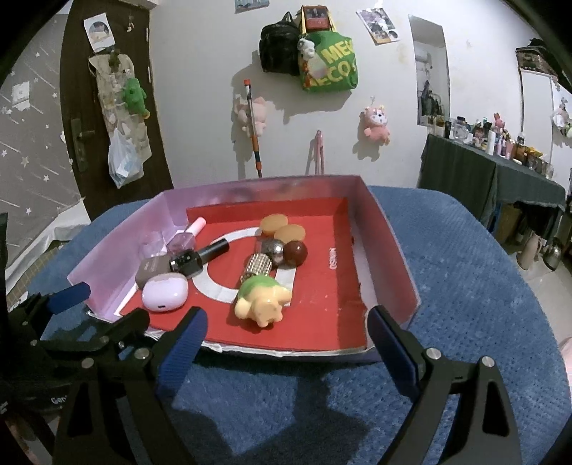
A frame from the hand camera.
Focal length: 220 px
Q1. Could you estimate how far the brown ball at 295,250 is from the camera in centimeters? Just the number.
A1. 22.9

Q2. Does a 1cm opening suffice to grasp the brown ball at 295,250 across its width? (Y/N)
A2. N

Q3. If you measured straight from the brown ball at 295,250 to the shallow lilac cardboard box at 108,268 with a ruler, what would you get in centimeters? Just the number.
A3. 24.0

